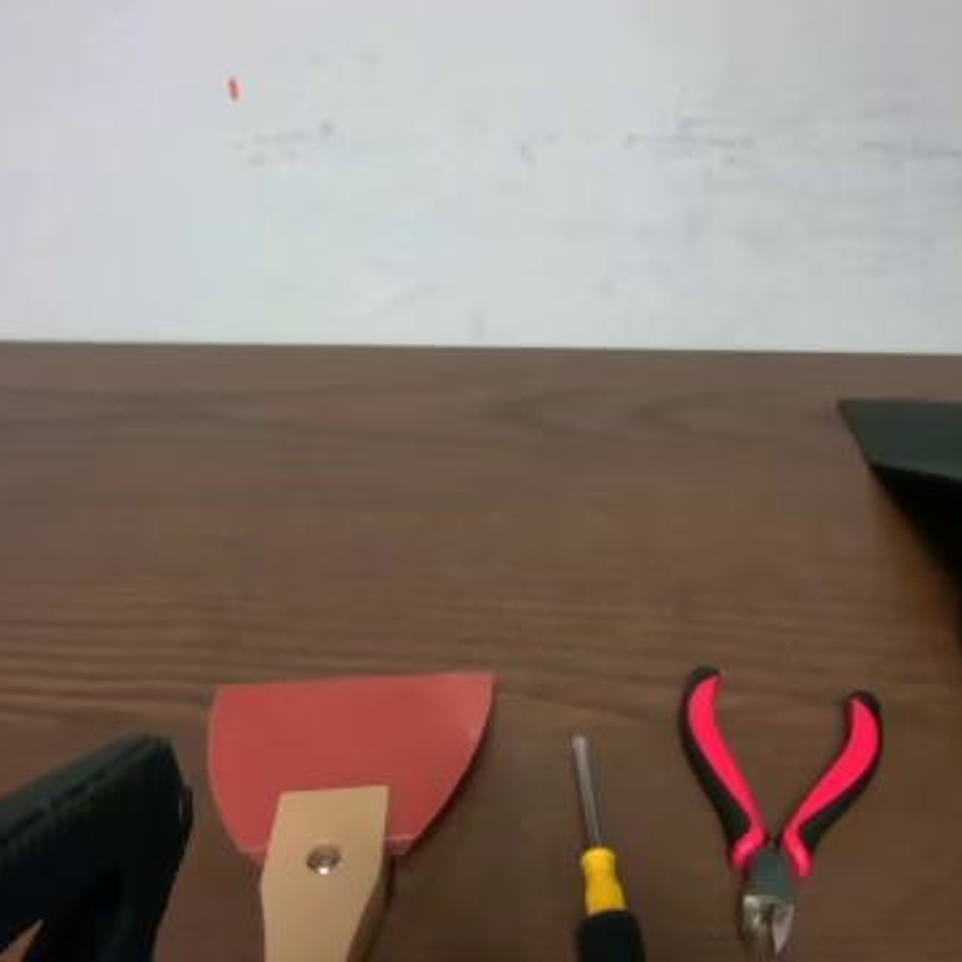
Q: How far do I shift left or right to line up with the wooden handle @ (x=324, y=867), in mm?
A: Maybe 86 mm left.
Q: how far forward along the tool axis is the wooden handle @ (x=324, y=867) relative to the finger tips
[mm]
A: Around 109 mm to go.
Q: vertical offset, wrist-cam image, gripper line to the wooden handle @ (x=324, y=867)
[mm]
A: Estimate: 143 mm down.
